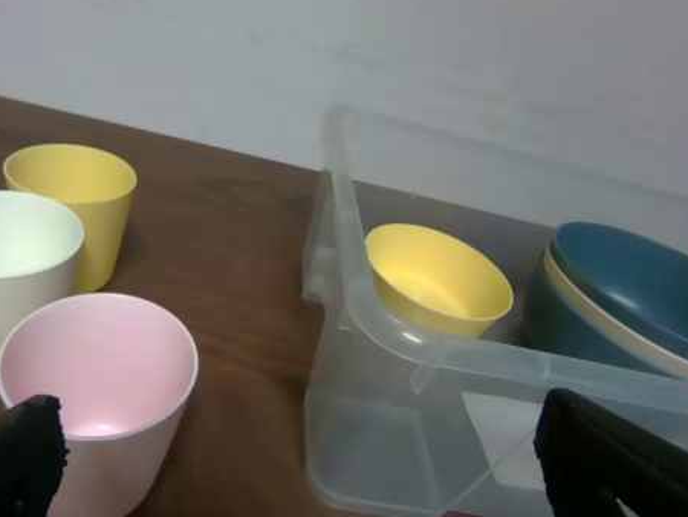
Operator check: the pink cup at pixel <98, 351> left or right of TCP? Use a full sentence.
Relative to my fingers, the pink cup at pixel <98, 351> is on my left.
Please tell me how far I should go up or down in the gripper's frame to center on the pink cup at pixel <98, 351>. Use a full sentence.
The up/down offset of the pink cup at pixel <98, 351> from the tool axis, in the gripper frame, is 7.9 cm down.
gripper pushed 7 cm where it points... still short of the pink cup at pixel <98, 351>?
yep
